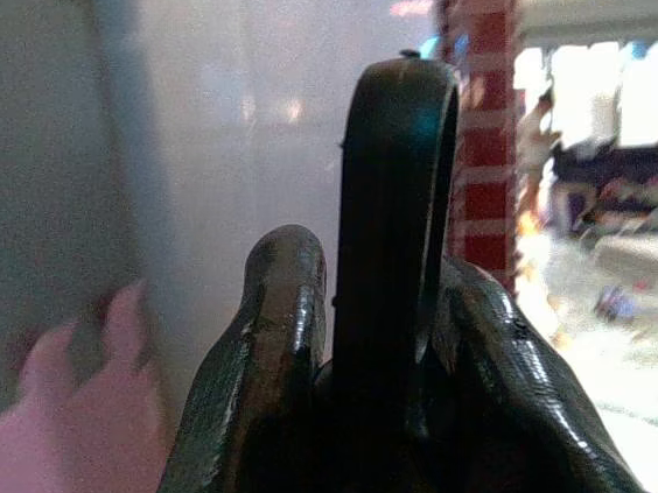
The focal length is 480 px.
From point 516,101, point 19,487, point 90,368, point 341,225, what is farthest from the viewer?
point 516,101

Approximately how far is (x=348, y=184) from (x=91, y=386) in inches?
13.60

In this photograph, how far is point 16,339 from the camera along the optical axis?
0.28 meters

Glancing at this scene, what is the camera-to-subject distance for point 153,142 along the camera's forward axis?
518mm

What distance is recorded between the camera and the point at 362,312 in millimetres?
61

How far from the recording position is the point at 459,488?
0.06m

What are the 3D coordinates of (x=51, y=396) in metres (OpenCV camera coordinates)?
(-0.174, 0.095, 0.301)

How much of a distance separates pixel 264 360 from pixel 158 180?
0.51 metres

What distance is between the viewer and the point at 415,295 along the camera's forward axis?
61mm

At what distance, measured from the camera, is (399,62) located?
6.6cm

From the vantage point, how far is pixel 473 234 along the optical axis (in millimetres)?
465

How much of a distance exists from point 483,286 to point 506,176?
0.41 m

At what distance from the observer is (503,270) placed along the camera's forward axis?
1.531ft

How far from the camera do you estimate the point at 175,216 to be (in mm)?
533

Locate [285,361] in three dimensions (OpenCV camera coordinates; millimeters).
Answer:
(-6, 15, 63)

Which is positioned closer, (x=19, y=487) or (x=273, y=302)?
(x=273, y=302)

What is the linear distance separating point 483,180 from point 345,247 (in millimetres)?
424

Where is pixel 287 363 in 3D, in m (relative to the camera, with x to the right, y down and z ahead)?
(-0.005, 0.015, 0.063)

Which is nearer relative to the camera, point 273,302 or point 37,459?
point 273,302

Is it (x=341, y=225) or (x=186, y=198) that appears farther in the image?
(x=186, y=198)

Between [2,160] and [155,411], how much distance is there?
0.25m

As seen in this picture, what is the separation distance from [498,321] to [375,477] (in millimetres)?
28

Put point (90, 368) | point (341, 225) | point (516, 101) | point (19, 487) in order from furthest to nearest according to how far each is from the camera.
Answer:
point (516, 101)
point (90, 368)
point (19, 487)
point (341, 225)
